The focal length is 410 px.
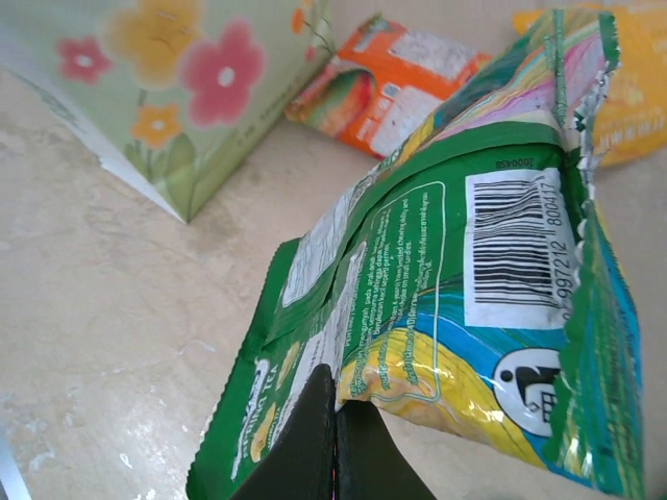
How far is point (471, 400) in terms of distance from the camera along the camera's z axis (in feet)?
0.198

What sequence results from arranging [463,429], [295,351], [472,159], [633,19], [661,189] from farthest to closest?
[633,19] > [661,189] > [295,351] > [472,159] > [463,429]

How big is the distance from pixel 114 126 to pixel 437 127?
0.197 m

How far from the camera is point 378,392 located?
0.070m

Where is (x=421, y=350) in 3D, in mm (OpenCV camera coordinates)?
(15, 17, 67)

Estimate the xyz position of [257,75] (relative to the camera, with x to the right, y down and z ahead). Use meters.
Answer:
(-0.049, -0.116, 0.276)

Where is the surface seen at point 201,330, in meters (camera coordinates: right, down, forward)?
(-0.091, 0.059, 0.290)

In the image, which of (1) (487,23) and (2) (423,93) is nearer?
(2) (423,93)

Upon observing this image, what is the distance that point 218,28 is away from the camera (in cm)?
22.8

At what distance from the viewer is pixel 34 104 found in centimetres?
40.6

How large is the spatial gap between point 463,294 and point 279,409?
76 millimetres

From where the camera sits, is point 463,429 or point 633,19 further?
point 633,19

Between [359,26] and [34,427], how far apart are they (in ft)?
1.299

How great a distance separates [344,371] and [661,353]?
260 mm

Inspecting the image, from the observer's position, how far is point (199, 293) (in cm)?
30.1

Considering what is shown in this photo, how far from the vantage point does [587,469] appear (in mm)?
51

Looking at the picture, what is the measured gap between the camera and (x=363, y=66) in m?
0.328

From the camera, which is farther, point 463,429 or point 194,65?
point 194,65

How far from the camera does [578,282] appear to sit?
0.203 ft

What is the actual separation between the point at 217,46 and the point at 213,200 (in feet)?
0.420

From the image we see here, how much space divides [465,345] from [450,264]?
0.63 inches

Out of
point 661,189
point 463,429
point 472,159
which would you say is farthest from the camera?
point 661,189

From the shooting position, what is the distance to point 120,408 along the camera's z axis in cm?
27.5
